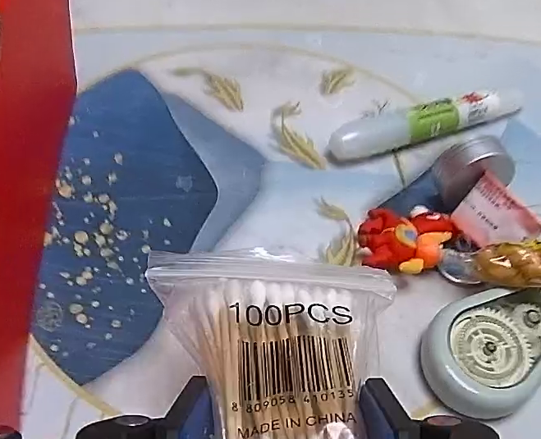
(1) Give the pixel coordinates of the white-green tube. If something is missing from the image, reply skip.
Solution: (424, 121)
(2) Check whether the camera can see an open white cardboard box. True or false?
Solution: false
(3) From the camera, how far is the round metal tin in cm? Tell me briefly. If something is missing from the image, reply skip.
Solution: Maybe 27.8 centimetres.
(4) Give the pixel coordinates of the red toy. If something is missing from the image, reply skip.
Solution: (404, 235)
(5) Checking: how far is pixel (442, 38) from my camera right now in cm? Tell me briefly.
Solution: Close to 41.1 centimetres.
